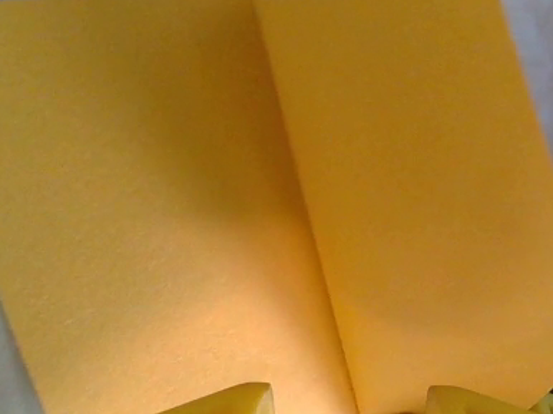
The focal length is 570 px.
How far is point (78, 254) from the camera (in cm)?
9.0
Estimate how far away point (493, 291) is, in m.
0.114
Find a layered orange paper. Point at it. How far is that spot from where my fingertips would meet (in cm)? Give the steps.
Where the fingertips would meet: pixel (350, 412), depth ≈ 9.4 cm
Layered orange paper: pixel (280, 179), depth ≈ 11.2 cm
Forward = object depth − fingertip depth = 11.2 − 9.4 = 1.8 cm
Right of the fingertips ≈ -1.4 cm
Down from the fingertips ≈ -4.0 cm
Straight-line distance = √(forward² + right² + down²) = √(1.8² + (-1.4)² + (-4.0)²) = 4.6 cm
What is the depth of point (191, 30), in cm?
9.0
